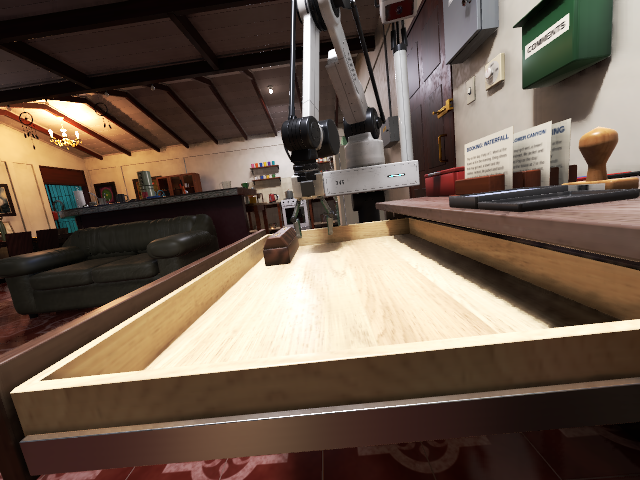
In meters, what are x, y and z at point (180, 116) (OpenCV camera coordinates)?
(-2.952, -2.613, 5.527)

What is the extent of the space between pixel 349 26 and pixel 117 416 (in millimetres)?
3686

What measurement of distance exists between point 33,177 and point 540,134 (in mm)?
8350

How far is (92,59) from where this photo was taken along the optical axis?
9.452 feet

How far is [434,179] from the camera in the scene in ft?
2.515

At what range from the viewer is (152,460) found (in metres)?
0.154

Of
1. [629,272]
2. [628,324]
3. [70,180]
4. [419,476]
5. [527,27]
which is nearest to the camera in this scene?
[628,324]

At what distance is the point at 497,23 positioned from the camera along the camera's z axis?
3.634ft

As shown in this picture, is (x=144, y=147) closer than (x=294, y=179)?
No

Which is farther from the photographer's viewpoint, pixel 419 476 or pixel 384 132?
pixel 384 132

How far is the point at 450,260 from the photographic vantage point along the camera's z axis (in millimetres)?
479

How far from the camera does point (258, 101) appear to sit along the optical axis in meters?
5.338

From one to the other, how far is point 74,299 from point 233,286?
296.3 centimetres

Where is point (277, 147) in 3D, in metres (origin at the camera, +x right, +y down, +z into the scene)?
(-1.082, -2.355, 6.649)

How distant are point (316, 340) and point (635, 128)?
39.34 inches

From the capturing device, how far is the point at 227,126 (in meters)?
6.085

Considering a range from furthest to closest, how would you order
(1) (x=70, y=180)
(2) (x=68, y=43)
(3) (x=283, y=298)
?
(1) (x=70, y=180) > (2) (x=68, y=43) > (3) (x=283, y=298)

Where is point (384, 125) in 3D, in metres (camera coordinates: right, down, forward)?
(0.690, -1.225, 2.794)

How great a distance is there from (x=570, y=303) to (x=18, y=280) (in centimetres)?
373.9

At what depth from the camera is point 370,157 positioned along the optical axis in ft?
3.493

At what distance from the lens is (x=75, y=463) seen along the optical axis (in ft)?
0.511

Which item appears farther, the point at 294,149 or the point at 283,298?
the point at 294,149

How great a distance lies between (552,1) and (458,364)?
1.141 meters
